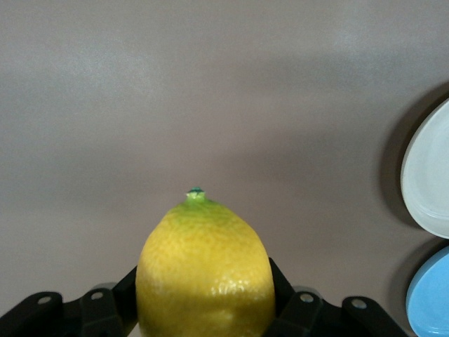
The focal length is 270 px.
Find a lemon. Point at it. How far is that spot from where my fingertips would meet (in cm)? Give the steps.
Where the fingertips would meet: at (209, 274), depth ≈ 16.4 cm
Lemon: at (205, 279), depth ≈ 9.9 cm
Ahead = object depth − fingertip depth = 9.9 − 16.4 = -6.5 cm
Right of the fingertips ≈ 0.2 cm
Down from the fingertips ≈ -2.3 cm
Total distance = √(ahead² + right² + down²) = √((-6.5)² + 0.2² + (-2.3)²) = 6.9 cm
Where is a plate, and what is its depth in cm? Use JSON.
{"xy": [424, 172], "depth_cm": 32.3}
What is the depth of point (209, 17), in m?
0.266
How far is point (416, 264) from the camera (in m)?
0.379
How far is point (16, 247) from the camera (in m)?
0.343
